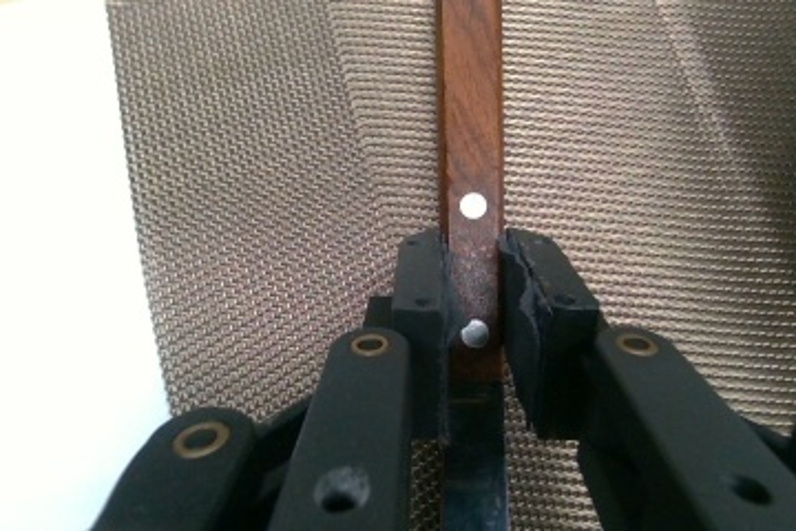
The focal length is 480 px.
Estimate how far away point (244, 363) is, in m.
0.110
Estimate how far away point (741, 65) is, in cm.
12.3
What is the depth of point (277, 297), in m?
0.113
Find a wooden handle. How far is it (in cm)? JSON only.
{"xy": [472, 175], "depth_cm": 9.7}
